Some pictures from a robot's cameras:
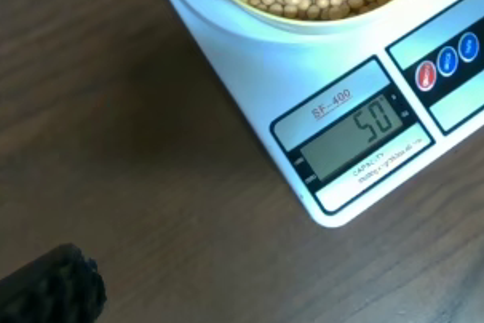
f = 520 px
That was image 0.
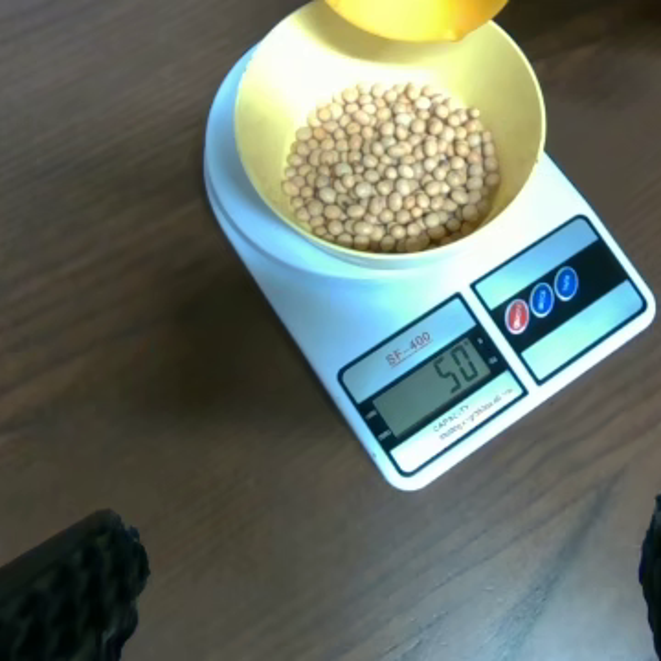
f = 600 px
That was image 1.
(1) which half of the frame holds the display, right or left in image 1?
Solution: right
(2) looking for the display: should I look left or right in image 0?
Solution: right
